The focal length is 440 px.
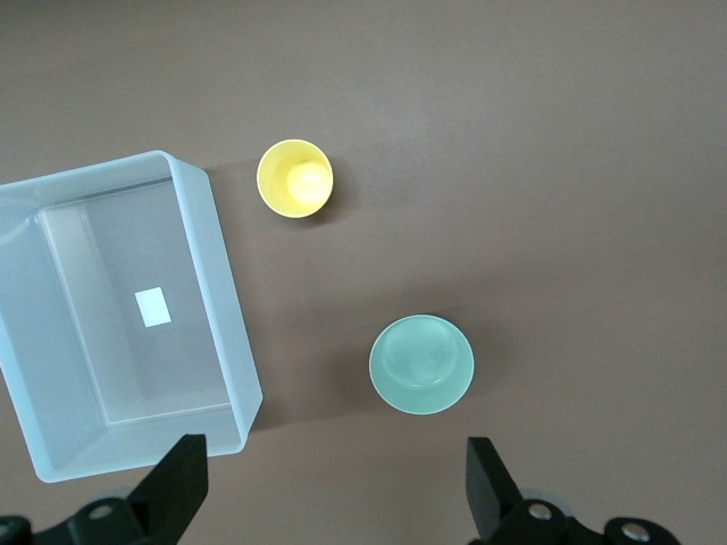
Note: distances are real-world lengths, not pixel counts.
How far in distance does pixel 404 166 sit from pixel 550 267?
20.8cm

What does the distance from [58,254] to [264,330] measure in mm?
274

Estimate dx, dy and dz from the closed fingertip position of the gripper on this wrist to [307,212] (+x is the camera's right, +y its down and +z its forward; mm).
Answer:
(-52, -129, 293)

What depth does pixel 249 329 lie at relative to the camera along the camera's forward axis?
549 millimetres

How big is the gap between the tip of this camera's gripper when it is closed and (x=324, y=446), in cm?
43.9

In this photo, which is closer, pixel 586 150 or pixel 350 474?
pixel 586 150

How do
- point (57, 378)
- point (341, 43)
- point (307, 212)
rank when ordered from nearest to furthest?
point (307, 212) → point (341, 43) → point (57, 378)

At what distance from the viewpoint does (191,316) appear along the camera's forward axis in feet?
1.805

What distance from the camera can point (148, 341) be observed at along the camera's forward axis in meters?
0.558

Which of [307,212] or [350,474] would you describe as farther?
[350,474]

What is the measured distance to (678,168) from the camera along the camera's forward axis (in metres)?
0.492

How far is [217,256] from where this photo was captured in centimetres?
49.9

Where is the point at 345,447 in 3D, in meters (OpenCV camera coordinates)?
(-0.027, 0.221, 0.570)

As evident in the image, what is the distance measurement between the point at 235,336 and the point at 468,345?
26.9 centimetres

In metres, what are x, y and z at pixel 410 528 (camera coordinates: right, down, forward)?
(0.058, 0.336, 0.584)

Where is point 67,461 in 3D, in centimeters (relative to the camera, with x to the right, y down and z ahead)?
(-35.3, 21.7, 51.4)

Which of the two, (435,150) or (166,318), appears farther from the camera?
(166,318)

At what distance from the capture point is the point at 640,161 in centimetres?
49.3

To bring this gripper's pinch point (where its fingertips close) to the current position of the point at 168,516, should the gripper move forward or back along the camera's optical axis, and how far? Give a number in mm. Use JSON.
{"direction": "back", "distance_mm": 43}

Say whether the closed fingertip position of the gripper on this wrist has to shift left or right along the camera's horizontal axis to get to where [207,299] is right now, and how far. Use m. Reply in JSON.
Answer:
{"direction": "left", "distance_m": 0.152}

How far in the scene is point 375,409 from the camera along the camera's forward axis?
55.9 centimetres

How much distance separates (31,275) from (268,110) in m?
0.341

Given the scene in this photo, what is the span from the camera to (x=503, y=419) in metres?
0.552

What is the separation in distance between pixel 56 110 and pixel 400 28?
0.414 metres

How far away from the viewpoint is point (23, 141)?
1.721 ft

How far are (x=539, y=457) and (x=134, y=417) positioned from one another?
52.8cm

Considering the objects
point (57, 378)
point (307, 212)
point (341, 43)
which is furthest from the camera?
point (57, 378)
